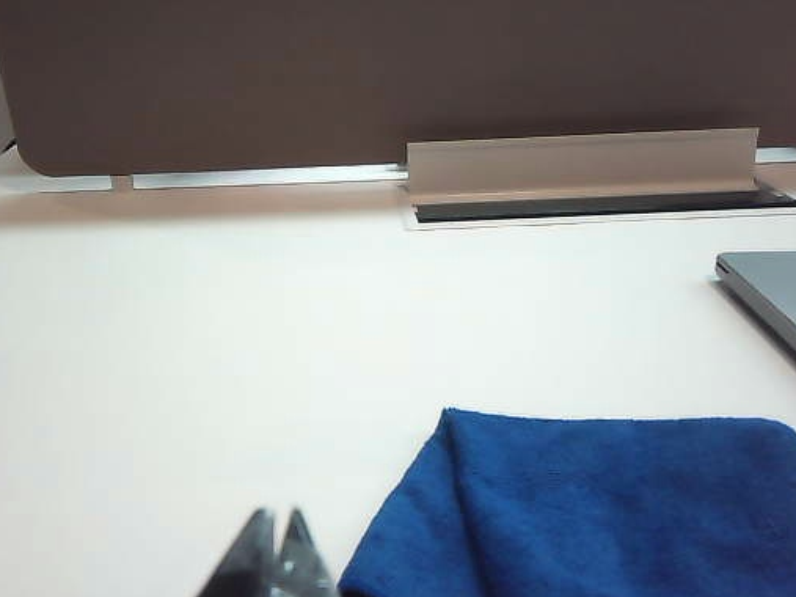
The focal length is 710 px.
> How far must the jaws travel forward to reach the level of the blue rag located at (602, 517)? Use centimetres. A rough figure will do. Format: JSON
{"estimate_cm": 16}
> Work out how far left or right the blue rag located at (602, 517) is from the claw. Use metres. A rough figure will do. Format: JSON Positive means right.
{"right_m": 0.12}
